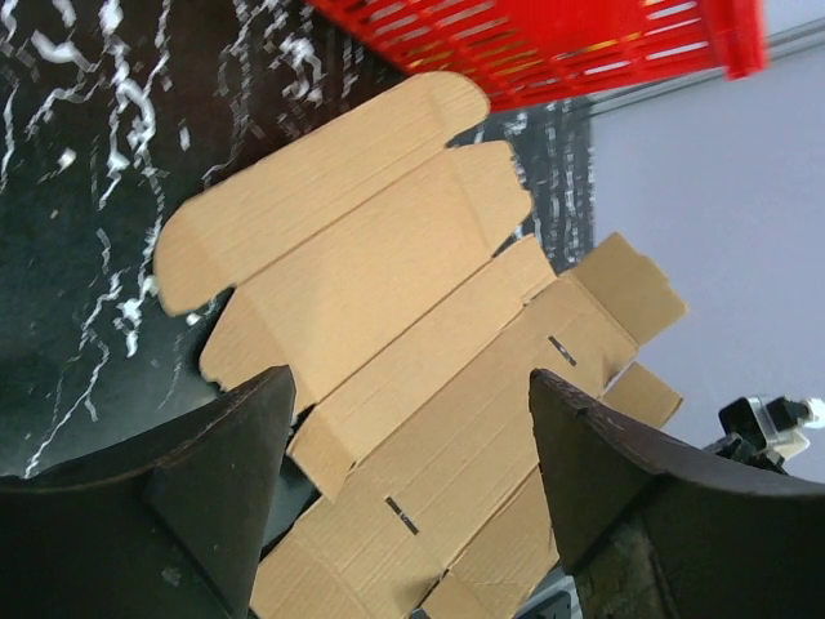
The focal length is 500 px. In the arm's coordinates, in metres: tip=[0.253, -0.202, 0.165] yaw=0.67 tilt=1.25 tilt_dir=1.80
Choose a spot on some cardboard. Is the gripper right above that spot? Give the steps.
Cardboard: at (410, 334)
Spot straight below the gripper: (157, 382)
Gap right in the picture: about 0.151 m
Gap up in the picture: about 0.038 m
Picture right, in the arm's axes = (cos(yaw), sin(yaw)) = (cos(0.67), sin(0.67)) = (0.784, 0.621)
Picture up, in the arm's axes = (-sin(yaw), cos(yaw)) = (-0.621, 0.784)
Move = gap right * picture right + gap up * picture up = 0.151 * (0.784, 0.621) + 0.038 * (-0.621, 0.784) = (0.095, 0.124) m
Goal = tip + move = (0.253, -0.202) + (0.095, 0.124) = (0.348, -0.078) m
Length of the move = sqrt(0.095^2 + 0.124^2) = 0.156 m
Lined up (within 0.02 m)? 0.156 >= 0.02, so no
